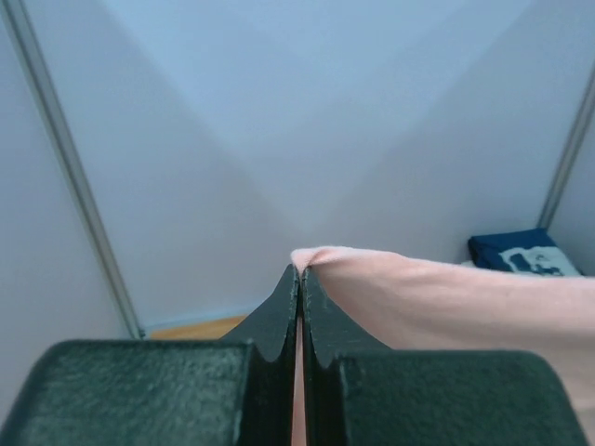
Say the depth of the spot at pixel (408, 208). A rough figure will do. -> 948 mm or so.
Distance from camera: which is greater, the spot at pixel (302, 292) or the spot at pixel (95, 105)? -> Looks like the spot at pixel (95, 105).
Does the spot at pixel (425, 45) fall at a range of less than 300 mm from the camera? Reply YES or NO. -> NO
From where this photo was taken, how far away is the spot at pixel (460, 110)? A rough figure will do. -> I'd estimate 840 mm.
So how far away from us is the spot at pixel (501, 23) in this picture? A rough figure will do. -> 761 mm from the camera.
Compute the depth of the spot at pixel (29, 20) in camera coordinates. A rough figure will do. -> Depth: 579 mm.
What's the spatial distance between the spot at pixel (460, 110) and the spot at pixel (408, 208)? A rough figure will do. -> 266 mm
